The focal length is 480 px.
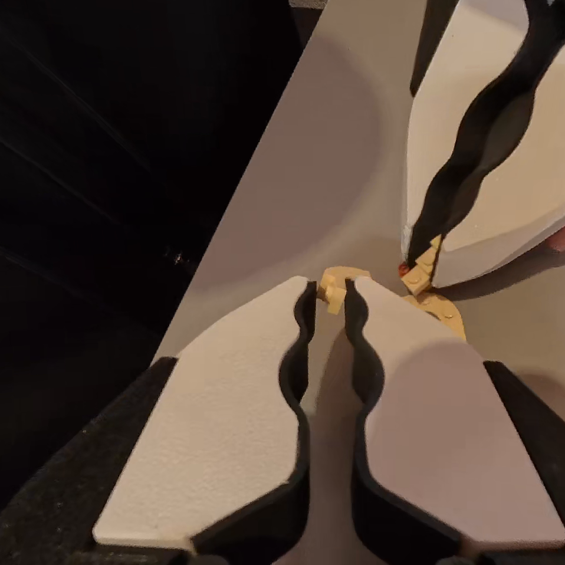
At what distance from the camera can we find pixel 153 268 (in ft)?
0.844

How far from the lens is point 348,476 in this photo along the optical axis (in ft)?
0.563

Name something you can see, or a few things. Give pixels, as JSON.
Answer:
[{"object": "curved tan brick", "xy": [334, 285]}]

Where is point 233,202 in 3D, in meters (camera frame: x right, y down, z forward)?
(-0.024, -0.041, 0.264)

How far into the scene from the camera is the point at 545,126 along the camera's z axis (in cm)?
12.4

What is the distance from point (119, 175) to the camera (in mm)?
230

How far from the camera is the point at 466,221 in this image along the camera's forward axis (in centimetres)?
14.4

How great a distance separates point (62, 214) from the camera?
0.702 feet

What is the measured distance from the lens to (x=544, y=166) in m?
0.124

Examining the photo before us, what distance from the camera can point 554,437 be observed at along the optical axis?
0.073m
